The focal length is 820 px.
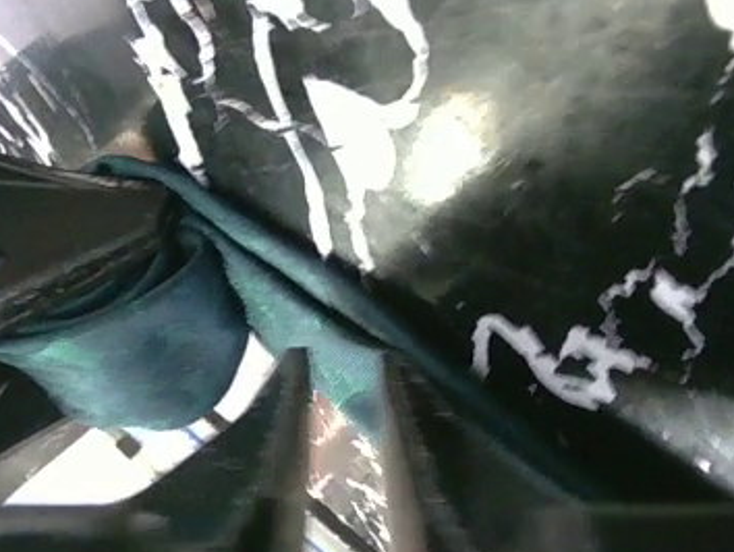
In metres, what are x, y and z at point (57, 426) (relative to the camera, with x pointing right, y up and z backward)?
(-0.073, -0.035, -0.190)

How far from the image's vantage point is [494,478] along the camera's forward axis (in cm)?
8.8

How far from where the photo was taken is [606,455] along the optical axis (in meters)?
0.122

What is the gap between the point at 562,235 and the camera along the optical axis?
0.091 metres

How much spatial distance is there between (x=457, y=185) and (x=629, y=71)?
0.033 m

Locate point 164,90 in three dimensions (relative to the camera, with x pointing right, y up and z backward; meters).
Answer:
(-0.036, 0.033, -0.142)

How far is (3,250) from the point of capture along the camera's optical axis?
0.161m

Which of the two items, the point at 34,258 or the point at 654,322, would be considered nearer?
the point at 654,322

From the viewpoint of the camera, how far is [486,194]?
0.313 feet

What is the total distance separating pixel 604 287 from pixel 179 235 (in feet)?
0.327

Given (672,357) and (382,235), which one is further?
(382,235)

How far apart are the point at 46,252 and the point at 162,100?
40mm

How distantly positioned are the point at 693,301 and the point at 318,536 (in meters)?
0.348

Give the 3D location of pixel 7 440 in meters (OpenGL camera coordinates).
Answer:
(-0.085, -0.039, -0.190)

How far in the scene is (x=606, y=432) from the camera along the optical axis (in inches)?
4.61

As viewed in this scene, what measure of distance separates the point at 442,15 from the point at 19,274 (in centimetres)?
11.0

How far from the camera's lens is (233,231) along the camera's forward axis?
0.159 metres

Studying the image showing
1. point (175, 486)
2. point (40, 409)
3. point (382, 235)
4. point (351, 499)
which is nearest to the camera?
point (175, 486)

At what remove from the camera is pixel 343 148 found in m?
0.112

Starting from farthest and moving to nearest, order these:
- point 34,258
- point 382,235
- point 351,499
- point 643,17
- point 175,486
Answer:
point 351,499
point 34,258
point 382,235
point 175,486
point 643,17

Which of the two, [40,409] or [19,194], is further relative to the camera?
[40,409]

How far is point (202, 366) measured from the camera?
17.6cm

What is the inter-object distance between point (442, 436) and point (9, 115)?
0.195m
